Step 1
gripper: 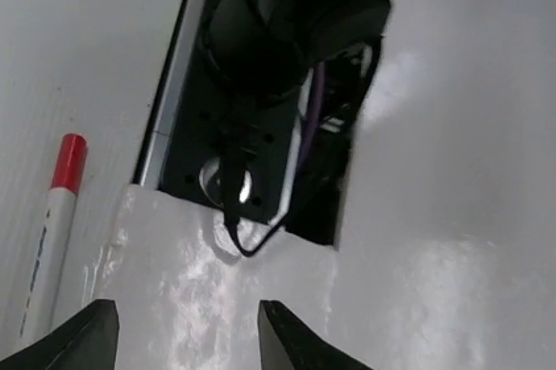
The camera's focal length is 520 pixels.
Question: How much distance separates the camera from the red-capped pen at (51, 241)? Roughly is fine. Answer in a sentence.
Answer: Along the camera's viewing axis, the red-capped pen at (51, 241) is 246 millimeters out.

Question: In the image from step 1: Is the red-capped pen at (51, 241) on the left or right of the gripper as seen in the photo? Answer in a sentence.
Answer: Relative to my fingers, the red-capped pen at (51, 241) is on my left.

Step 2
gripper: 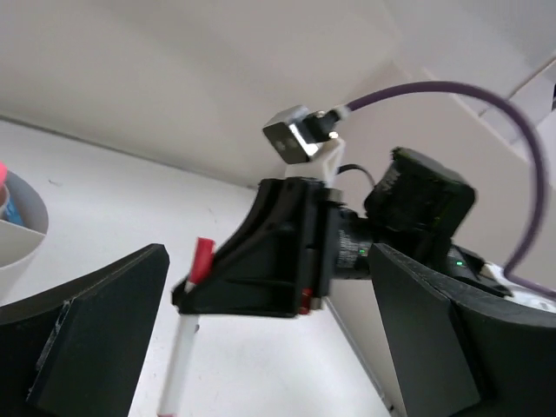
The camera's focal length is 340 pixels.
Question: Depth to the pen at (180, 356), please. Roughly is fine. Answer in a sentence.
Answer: From where the picture was taken, the pen at (180, 356) is about 222 millimeters away.

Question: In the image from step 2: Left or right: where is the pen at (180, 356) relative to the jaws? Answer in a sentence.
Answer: Relative to the gripper, the pen at (180, 356) is on the left.

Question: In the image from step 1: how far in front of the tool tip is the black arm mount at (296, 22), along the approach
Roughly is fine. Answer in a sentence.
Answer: The fingertips would draw level with the black arm mount at (296, 22) after a forward move of 115 millimeters.

